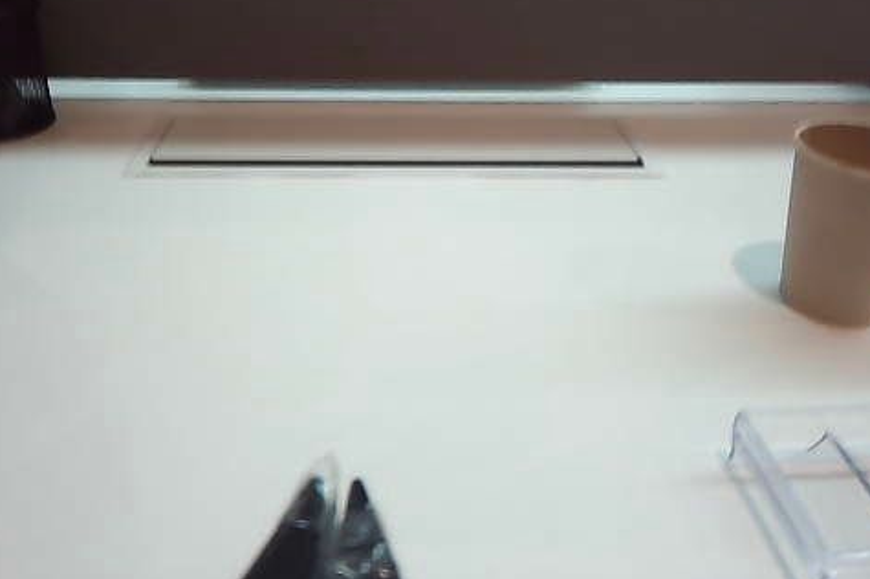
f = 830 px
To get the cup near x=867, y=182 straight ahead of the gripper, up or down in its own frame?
Down
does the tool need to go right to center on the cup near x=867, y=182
Yes
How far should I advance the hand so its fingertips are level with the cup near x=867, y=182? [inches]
Approx. 11.2 inches
